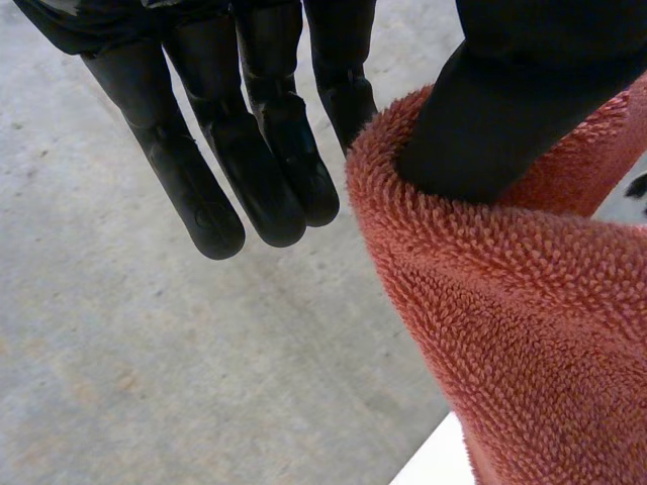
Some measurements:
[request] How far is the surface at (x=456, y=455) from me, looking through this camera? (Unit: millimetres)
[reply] About 596 millimetres from the camera.
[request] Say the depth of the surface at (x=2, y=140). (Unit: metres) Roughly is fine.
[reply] 0.64 metres or so.
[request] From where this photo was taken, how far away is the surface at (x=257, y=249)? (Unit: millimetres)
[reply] The depth is 705 millimetres.
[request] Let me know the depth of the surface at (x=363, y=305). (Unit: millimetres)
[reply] It's roughly 727 millimetres from the lens.
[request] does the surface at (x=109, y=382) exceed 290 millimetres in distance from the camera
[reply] yes
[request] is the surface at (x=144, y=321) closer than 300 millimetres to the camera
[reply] no
